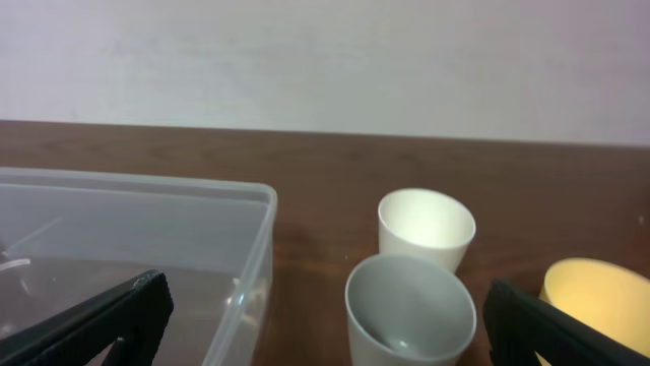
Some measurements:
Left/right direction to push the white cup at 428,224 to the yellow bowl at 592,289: right.
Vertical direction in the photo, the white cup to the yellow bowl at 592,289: down.
